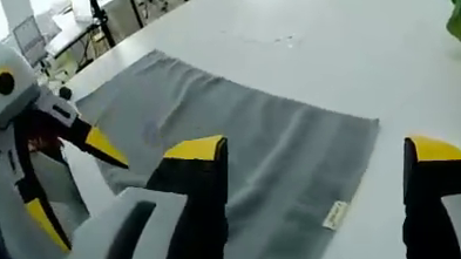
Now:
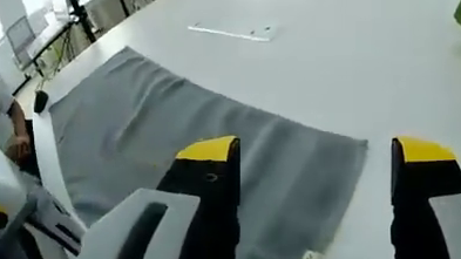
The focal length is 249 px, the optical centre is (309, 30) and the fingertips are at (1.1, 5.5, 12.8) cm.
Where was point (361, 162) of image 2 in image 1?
[374, 136]
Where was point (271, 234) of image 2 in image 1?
[306, 193]
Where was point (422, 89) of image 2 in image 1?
[420, 83]
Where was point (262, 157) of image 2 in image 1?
[295, 136]
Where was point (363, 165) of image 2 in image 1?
[376, 138]
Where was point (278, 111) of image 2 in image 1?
[306, 101]
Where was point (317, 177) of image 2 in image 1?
[340, 148]
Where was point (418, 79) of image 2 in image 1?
[416, 76]
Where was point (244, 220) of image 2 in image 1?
[283, 184]
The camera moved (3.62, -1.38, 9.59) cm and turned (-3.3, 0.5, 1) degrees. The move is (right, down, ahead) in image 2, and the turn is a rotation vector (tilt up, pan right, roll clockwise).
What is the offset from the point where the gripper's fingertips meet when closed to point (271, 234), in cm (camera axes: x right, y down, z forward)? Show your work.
In image 1: (306, 193)
Lens distortion: too large to triangulate
Depth by eye: about 18.3 cm
Right of the camera: about -3.7 cm
Down from the camera: about 20.5 cm
From the fingertips = (right, down, depth) - fingertips = (-3.7, 20.5, 18.3) - (1.1, 5.5, 12.8) = (-4.8, 15.0, 5.5) cm
If I closed now, would that point be between the fingertips? no
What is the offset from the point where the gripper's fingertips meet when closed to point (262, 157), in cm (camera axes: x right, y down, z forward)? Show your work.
In image 1: (295, 136)
Lens distortion: too large to triangulate
Depth by eye: about 26.9 cm
Right of the camera: about -5.7 cm
Down from the camera: about 15.4 cm
From the fingertips = (right, down, depth) - fingertips = (-5.7, 15.4, 26.9) - (1.1, 5.5, 12.8) = (-6.8, 9.9, 14.1) cm
If I closed now, would that point be between the fingertips? no
